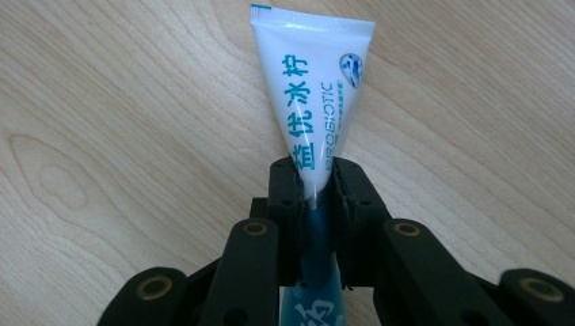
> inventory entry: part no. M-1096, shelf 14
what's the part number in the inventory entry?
the part number is M-1096.
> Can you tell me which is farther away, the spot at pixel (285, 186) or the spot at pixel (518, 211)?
spot at pixel (518, 211)
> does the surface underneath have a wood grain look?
yes, it has a light wood grain pattern.
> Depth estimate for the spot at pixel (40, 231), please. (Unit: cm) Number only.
12.2
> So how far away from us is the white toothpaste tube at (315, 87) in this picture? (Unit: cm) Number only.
8.6
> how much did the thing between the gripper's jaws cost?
i can't tell its price from the photo.
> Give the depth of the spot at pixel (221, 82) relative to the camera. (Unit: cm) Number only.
12.7
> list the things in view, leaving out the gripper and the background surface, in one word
tube
